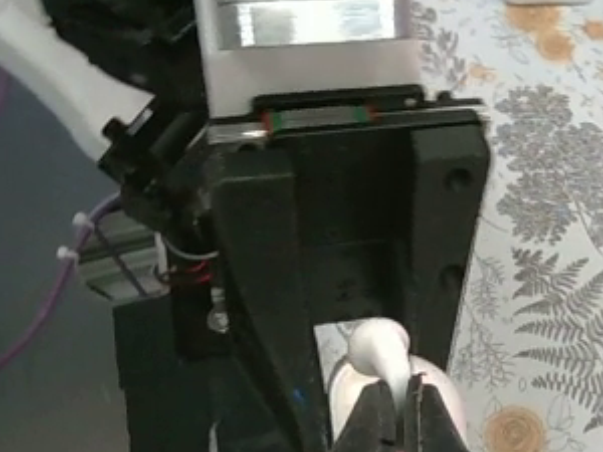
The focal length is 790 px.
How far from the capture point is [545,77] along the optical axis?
0.625 metres

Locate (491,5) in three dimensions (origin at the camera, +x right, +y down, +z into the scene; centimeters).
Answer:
(16.2, -18.7, 67.3)

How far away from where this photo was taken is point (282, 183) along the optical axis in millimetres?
208

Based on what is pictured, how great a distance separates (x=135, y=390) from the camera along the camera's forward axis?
0.552 metres

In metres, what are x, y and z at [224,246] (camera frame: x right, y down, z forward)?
(-0.020, 0.006, 0.218)

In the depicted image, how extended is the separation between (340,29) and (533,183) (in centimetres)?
43.8

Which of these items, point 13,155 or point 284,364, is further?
point 13,155

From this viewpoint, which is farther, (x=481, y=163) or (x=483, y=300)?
(x=483, y=300)

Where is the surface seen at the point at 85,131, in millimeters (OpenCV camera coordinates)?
(-122, -53, 480)

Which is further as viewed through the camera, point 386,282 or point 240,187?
point 386,282

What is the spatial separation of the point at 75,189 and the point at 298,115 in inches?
18.19

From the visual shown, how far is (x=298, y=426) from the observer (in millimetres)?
234

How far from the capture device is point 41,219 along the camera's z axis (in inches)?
25.17

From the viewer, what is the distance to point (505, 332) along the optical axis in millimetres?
521

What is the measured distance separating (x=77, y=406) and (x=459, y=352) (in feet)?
0.863

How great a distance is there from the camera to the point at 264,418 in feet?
1.720

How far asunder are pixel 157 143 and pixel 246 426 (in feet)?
0.628

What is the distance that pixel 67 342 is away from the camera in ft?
1.906

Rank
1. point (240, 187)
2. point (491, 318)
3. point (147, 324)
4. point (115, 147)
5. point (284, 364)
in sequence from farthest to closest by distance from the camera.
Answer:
1. point (147, 324)
2. point (491, 318)
3. point (115, 147)
4. point (284, 364)
5. point (240, 187)

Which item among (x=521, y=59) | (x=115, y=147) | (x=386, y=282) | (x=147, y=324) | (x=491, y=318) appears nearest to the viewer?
(x=386, y=282)

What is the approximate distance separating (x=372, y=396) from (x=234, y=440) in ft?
1.342

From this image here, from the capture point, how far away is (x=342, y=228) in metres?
0.244

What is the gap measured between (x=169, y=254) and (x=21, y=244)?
0.123 m
